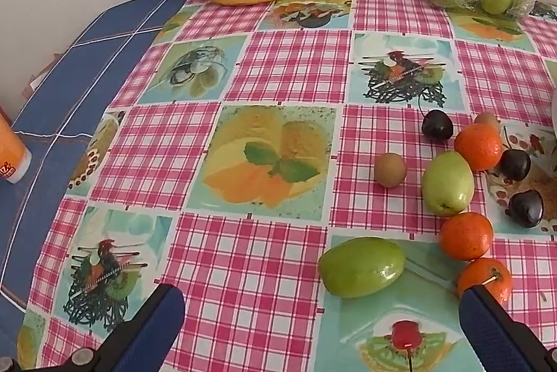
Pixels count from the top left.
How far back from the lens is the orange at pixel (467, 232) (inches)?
Approximately 7.7 in.
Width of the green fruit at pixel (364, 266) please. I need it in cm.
Just about 3.7 cm.
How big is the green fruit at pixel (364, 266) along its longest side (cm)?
It's about 5.4 cm long.
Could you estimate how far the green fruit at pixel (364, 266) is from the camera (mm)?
About 192 mm from the camera.
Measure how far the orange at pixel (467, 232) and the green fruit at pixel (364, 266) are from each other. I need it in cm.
Estimated: 7.2 cm.
